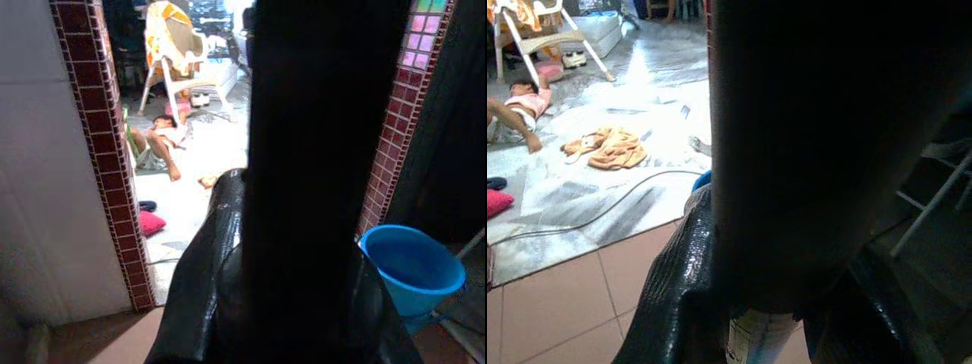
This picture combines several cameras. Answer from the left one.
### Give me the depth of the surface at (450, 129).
99.1 cm

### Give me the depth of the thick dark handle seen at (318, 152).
5.1 cm

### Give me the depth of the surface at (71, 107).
63.6 cm

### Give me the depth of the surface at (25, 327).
90.6 cm

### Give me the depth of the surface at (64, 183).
72.8 cm

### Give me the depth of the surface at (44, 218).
76.6 cm

